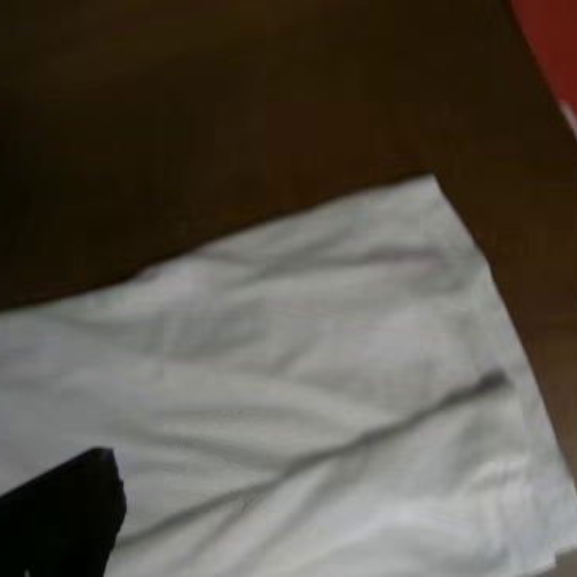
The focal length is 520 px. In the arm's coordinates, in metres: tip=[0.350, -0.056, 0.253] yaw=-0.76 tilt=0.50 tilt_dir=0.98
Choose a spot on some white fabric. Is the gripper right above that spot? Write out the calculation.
White fabric: pixel (295, 375)
Spot straight below the gripper: (401, 361)
Offset right in the image ≈ -0.074 m
Offset up in the image ≈ -0.011 m
Image right, in the arm's axes = (cos(yaw), sin(yaw)) = (cos(-0.76), sin(-0.76)) = (0.725, -0.689)
Image up, in the arm's axes = (-sin(yaw), cos(yaw)) = (0.689, 0.725)
Move = offset right * image right + offset up * image up = -0.074 * (0.725, -0.689) + (-0.011) * (0.689, 0.725) = (-0.061, 0.043) m
New position = tip + move = (0.350, -0.056) + (-0.061, 0.043) = (0.289, -0.013) m
Length of the move = sqrt((-0.061)^2 + 0.043^2) = 0.075 m
Lined up (within 0.02 m)? 0.075 >= 0.02, so no
